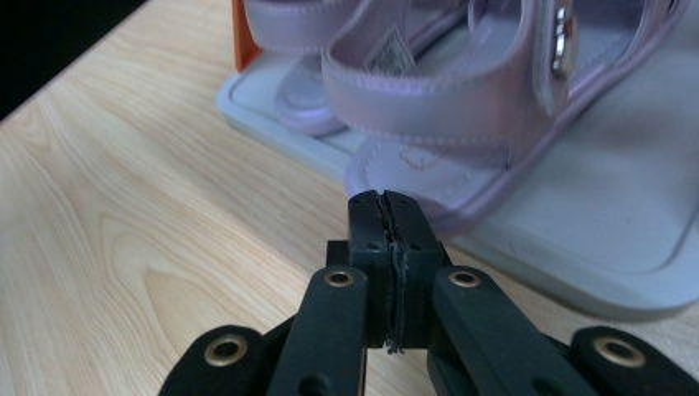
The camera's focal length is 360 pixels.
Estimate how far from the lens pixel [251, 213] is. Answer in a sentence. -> Pixel [251, 213] has a depth from the camera of 17.4 cm.
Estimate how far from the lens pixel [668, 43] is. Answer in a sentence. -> Pixel [668, 43] has a depth from the camera of 13.3 cm.
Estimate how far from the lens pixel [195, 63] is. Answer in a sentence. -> Pixel [195, 63] has a depth from the camera of 28.8 cm.
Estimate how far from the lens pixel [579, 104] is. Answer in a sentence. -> Pixel [579, 104] has a depth from the camera of 12.9 cm.
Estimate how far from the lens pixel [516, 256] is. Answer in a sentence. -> Pixel [516, 256] has a depth from the camera of 10.9 cm.
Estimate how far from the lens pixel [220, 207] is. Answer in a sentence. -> Pixel [220, 207] has a depth from the camera of 18.4 cm.
